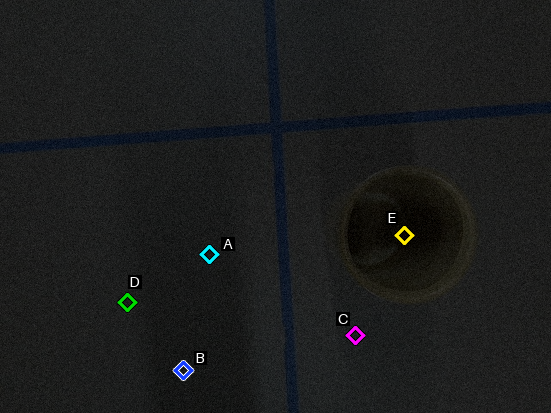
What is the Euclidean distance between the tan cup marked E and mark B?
Approx. 9.4in.
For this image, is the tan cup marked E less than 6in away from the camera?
Nope.
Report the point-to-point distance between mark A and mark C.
Approx. 6.1in.
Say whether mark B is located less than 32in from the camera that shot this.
Yep.
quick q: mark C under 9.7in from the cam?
Nope.
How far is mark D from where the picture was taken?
Approx. 14.7in.
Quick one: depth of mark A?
Approx. 14.6in.
